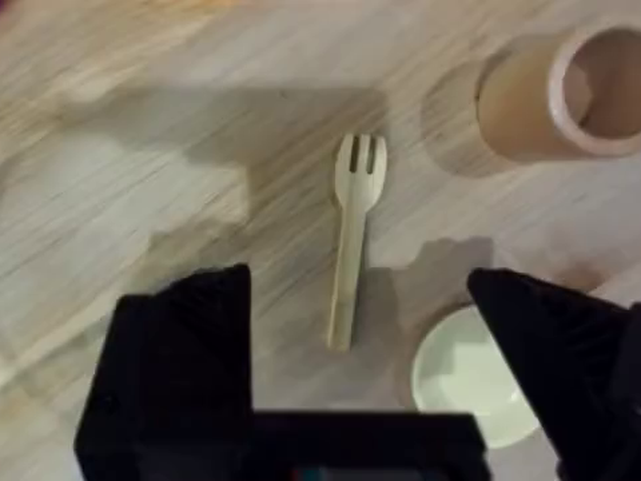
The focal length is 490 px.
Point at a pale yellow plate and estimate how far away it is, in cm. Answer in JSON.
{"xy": [464, 382], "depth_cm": 26.2}
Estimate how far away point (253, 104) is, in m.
0.245
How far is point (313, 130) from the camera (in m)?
0.248
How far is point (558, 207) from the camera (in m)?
0.256
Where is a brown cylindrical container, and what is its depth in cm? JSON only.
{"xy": [580, 94], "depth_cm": 23.6}
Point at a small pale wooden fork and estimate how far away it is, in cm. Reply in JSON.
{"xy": [363, 155], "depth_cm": 24.8}
